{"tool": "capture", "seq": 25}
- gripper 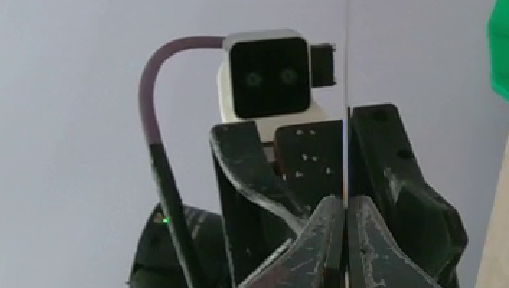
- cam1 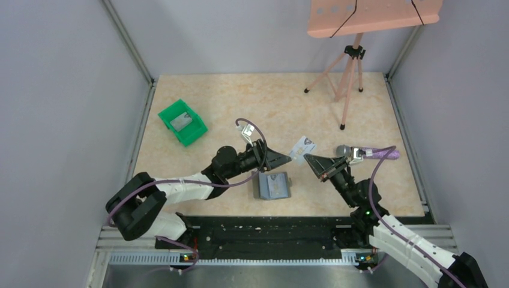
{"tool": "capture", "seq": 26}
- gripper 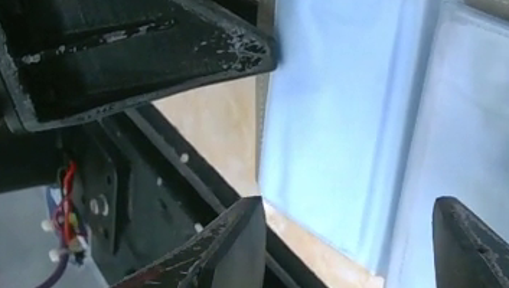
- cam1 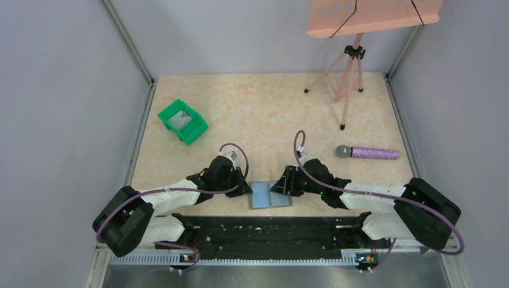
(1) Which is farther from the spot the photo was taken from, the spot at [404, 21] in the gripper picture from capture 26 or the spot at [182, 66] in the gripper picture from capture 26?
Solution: spot at [182, 66] in the gripper picture from capture 26
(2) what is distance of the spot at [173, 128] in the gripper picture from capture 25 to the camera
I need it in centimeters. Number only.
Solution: 89
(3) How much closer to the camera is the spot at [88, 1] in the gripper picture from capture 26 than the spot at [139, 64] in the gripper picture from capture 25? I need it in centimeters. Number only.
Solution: 70
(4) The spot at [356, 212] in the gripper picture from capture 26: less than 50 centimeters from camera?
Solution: Yes.
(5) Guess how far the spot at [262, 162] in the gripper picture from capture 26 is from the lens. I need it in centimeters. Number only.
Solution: 24
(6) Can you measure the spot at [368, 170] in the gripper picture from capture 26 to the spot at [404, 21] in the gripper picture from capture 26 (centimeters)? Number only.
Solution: 5
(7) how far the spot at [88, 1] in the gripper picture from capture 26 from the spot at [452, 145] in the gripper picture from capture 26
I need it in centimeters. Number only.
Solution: 12
